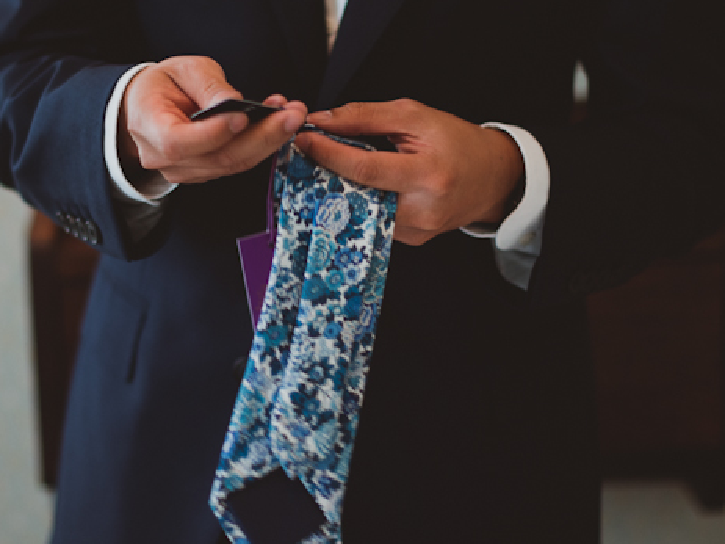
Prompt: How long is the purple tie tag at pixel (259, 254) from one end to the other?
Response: 87 mm.

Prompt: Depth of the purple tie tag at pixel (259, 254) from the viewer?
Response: 447 mm.

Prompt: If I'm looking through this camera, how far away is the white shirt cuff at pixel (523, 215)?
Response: 456 mm.

